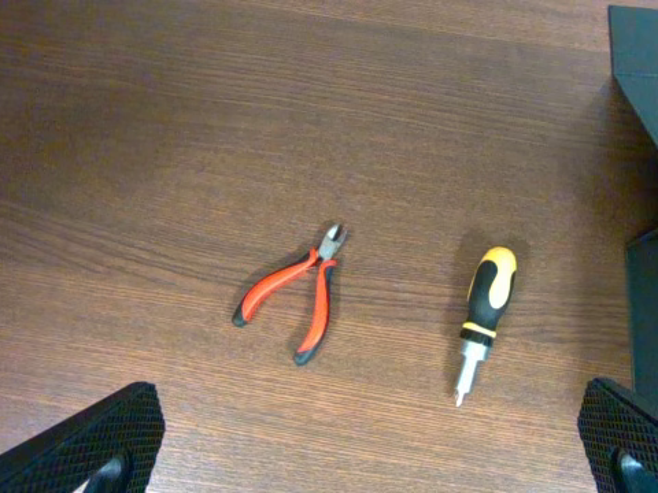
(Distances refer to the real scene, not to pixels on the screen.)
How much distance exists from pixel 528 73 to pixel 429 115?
10.4cm

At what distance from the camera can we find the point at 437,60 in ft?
1.32

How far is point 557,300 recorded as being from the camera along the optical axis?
1.093 feet

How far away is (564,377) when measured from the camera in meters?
0.32

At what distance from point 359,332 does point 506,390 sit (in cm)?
11.8

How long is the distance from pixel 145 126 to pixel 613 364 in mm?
432

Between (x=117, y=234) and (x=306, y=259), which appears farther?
(x=117, y=234)

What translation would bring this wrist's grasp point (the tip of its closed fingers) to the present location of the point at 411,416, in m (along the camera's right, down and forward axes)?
(0.052, 0.091, 0.225)

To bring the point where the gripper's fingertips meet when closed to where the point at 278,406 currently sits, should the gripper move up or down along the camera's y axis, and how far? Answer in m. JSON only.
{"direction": "down", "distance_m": 0.083}

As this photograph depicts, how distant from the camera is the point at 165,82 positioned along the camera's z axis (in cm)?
41.8

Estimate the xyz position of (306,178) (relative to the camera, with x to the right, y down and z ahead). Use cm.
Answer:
(-1.8, -5.7, 38.0)

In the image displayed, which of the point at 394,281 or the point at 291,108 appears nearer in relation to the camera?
the point at 394,281

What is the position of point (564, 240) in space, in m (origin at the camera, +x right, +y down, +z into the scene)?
(0.192, -0.005, 0.346)

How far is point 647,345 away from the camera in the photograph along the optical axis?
30.1cm

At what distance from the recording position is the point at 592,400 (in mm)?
86

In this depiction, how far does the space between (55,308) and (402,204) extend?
28.5 cm

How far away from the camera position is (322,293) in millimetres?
339

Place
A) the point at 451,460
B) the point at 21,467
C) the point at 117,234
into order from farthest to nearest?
the point at 117,234 > the point at 451,460 > the point at 21,467

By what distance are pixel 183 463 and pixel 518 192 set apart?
332 mm

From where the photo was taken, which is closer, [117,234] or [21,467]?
[21,467]

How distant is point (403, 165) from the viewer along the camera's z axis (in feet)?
1.23

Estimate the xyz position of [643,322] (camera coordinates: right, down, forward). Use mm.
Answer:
(235, 57, 309)

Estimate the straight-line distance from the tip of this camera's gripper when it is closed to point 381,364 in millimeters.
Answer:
245

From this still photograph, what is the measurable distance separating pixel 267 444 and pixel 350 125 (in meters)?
0.27

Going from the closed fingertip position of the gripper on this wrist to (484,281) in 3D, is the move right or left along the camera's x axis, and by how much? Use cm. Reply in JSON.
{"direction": "right", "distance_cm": 10.5}

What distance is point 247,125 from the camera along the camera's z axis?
1.306 feet

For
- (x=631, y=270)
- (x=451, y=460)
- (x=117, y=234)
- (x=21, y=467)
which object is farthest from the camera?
(x=117, y=234)
